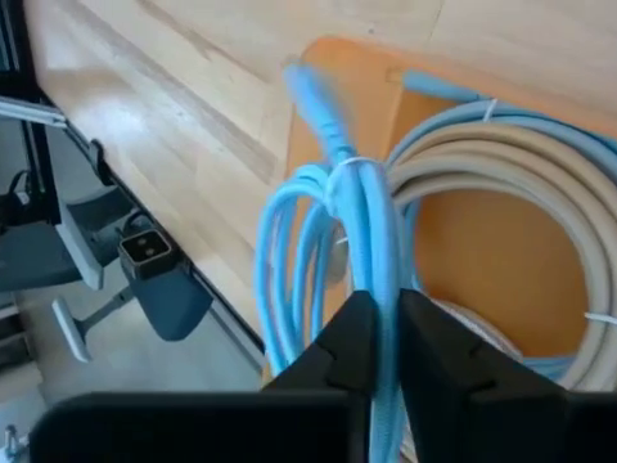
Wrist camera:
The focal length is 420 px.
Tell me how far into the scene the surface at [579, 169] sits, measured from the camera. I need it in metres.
0.144
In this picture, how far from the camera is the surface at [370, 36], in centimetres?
21.1
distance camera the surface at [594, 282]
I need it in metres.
0.142
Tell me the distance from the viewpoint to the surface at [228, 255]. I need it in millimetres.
362
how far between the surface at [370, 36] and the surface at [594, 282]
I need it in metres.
0.155
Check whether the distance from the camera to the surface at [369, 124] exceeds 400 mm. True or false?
False
